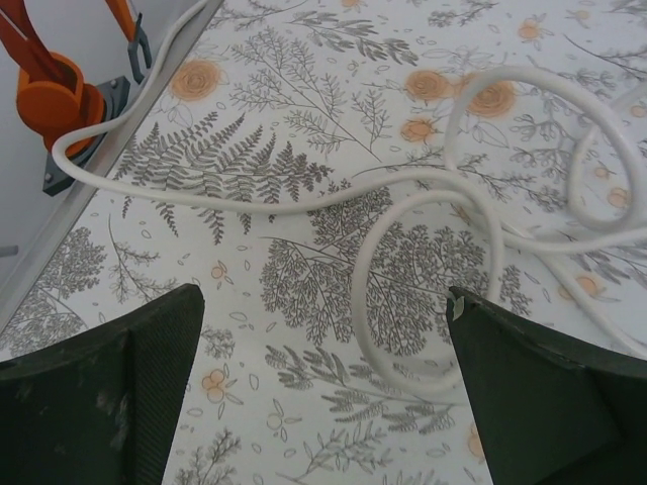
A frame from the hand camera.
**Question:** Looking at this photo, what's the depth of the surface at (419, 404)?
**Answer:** About 0.21 m from the camera.

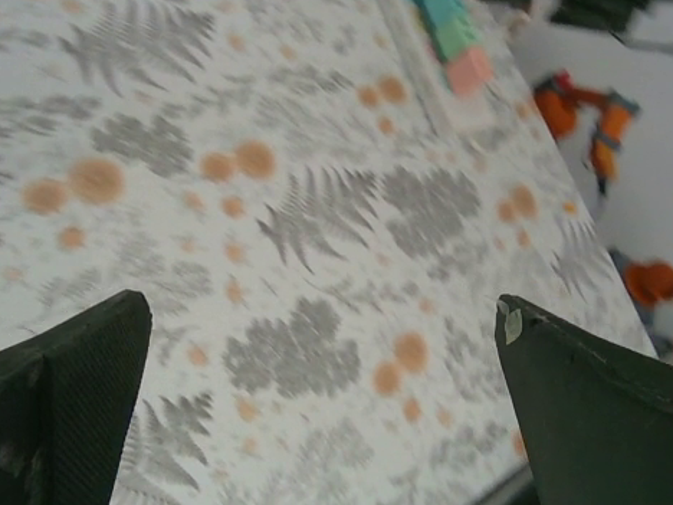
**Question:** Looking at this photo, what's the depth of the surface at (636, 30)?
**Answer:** About 0.74 m from the camera.

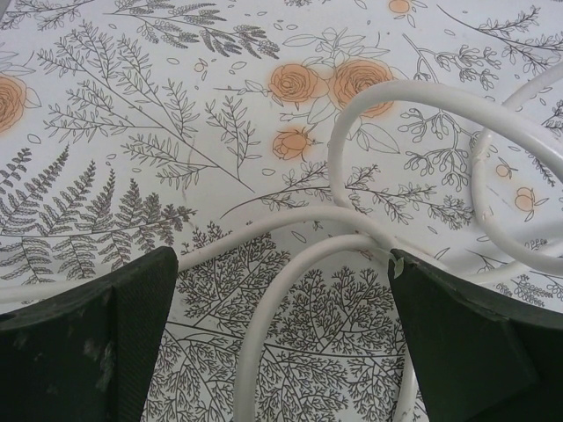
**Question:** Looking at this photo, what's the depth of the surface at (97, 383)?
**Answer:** About 0.09 m from the camera.

